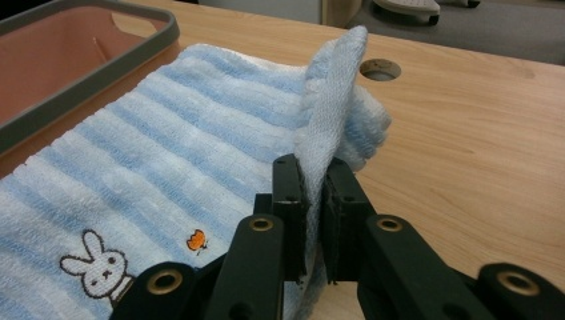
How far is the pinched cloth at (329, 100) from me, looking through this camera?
It's about 0.098 metres away.

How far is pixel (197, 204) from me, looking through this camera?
It's about 0.128 metres away.

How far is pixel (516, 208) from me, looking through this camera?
It's about 0.215 metres away.

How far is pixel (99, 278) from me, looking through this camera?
It's about 0.108 metres away.

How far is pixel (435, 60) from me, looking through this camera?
It's about 0.353 metres away.

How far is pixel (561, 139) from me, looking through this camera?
It's about 0.257 metres away.

